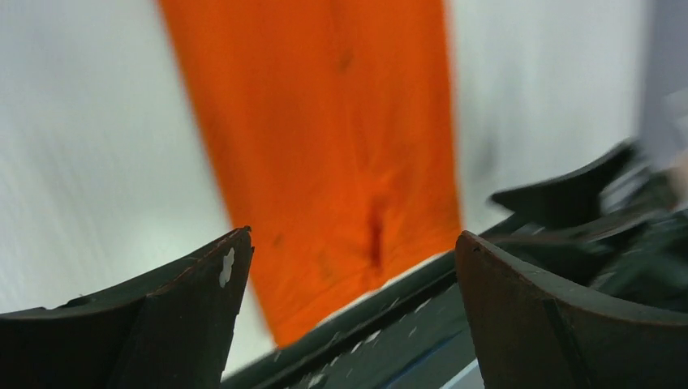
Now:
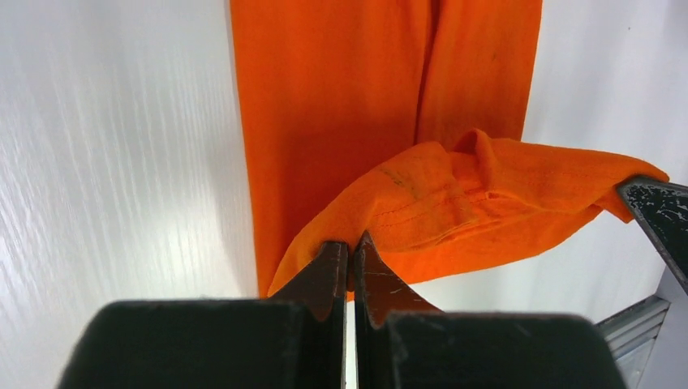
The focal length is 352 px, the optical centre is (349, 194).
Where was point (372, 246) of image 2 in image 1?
on the gripper
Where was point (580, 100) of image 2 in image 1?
out of view
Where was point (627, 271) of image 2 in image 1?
[604, 112]
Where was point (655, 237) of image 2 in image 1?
moved
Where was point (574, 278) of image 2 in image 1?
[549, 112]
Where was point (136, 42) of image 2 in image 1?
out of view
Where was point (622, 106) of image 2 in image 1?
out of view
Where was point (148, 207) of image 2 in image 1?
out of view
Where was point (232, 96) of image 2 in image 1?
out of view
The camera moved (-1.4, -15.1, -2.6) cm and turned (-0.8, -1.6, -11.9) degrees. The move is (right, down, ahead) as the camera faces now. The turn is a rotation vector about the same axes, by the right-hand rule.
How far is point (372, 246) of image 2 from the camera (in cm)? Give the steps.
In image 1: it moves with the camera, so can't triangulate
Estimated depth ≈ 12.2 cm
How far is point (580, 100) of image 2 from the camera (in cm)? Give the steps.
In image 1: out of view, so can't triangulate
Estimated depth ≈ 31.4 cm
